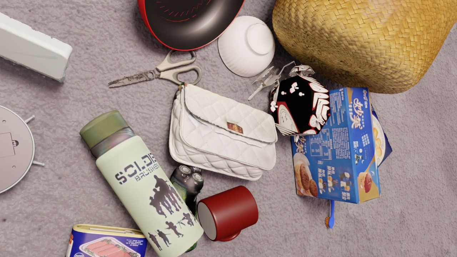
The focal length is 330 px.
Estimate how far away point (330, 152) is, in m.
0.608
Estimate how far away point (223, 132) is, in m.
0.533
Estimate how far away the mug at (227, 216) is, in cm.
58.2
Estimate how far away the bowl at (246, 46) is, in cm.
62.6
